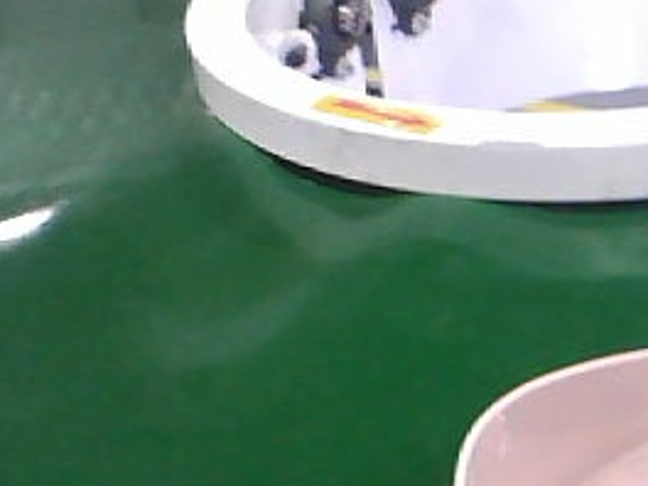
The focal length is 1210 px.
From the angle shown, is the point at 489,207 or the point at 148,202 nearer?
the point at 489,207

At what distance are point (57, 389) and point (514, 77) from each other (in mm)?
703

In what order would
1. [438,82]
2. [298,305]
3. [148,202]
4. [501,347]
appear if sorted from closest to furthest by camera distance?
[501,347] → [298,305] → [148,202] → [438,82]

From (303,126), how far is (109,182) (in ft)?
0.405

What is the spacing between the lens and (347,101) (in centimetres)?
66.8

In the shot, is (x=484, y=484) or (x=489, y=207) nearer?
(x=484, y=484)

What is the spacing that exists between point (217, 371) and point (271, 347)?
0.026 meters

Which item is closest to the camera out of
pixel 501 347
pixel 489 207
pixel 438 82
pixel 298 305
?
pixel 501 347

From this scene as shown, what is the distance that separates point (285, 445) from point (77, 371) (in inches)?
4.66

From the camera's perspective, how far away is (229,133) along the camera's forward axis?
0.746 m

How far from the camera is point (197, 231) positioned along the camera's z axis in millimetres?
645

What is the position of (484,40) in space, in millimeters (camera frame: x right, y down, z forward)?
(147, -187, 1119)

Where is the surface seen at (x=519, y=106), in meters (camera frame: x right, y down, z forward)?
(0.186, -0.131, 1.157)

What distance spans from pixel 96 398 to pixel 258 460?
9.2 cm

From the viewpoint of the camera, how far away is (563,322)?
1.713 ft

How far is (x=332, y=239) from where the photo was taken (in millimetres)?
618

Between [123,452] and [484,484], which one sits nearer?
[484,484]

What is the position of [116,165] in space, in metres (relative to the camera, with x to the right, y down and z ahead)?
(-0.121, -0.045, 0.732)

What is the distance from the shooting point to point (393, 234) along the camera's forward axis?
2.009 ft

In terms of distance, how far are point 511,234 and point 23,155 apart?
1.066ft

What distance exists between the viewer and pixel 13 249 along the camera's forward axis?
0.660 metres

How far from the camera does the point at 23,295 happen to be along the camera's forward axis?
61.6 cm

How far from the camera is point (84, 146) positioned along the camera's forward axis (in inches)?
30.14
